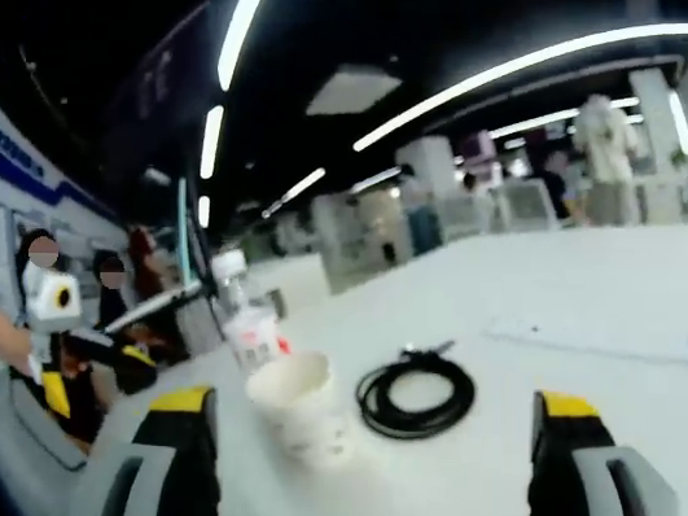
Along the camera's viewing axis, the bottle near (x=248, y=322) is 22.6 cm out.
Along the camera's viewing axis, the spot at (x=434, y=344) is 31.2 cm out.
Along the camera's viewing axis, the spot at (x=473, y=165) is 298.0 cm out.
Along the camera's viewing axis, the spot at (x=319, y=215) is 530.6 cm out.
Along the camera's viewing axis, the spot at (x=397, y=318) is 43.6 cm out.
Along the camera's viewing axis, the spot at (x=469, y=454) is 14.0 cm out.
